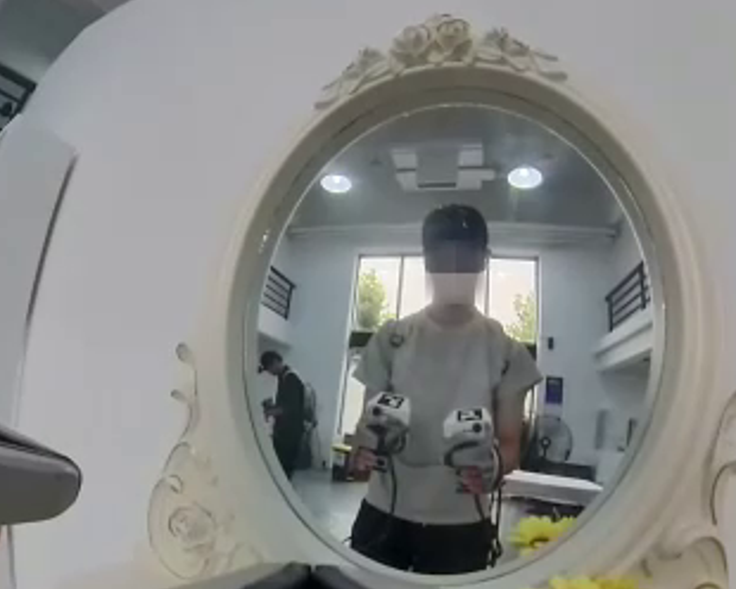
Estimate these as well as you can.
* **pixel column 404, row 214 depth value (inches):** 17.1
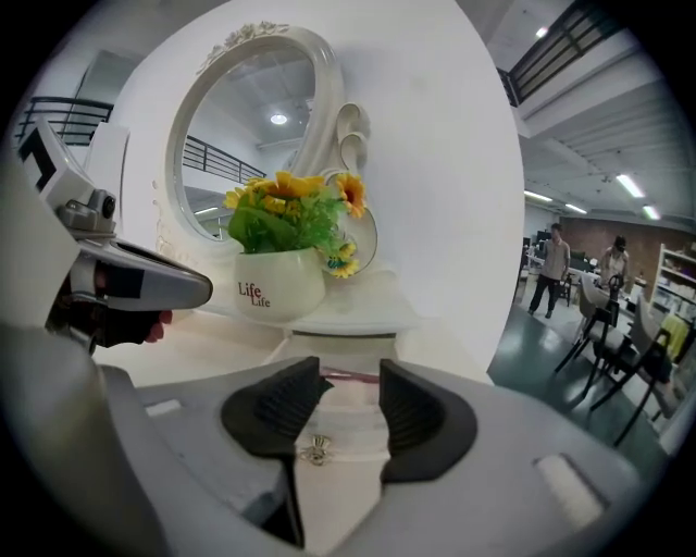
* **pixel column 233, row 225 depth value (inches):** 5.8
